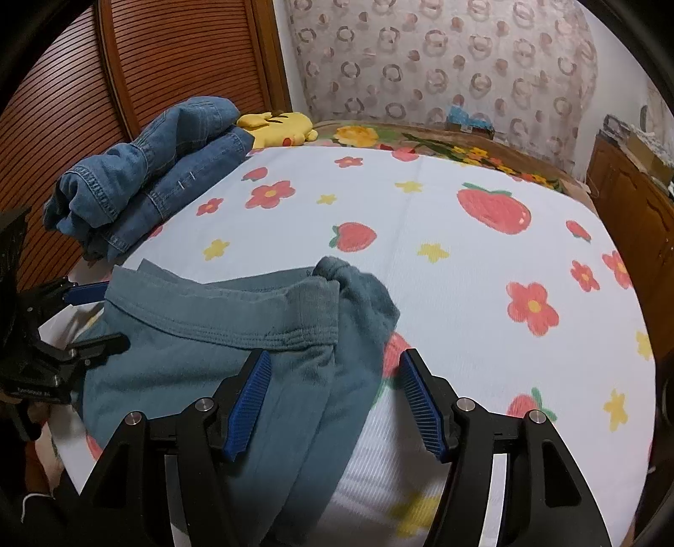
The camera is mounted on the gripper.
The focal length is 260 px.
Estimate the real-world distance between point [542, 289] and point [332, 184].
approx. 215 mm
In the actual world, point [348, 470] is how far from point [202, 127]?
approx. 371 mm
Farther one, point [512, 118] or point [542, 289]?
point [512, 118]
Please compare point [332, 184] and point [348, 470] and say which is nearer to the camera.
point [348, 470]
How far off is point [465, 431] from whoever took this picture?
approx. 62 mm
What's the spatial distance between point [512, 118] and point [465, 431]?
approx. 1987 mm
